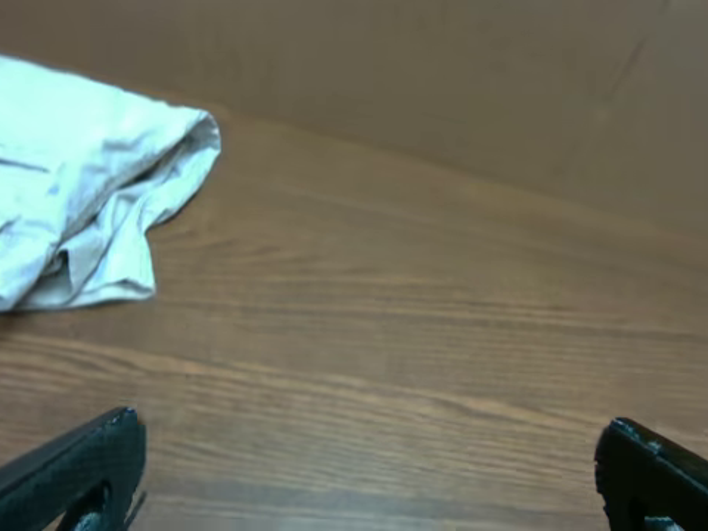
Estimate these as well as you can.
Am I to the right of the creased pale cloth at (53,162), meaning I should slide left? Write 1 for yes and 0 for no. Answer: 1
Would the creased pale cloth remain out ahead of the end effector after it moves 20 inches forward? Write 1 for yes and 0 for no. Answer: 0
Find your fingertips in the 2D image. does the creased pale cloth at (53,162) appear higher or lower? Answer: higher
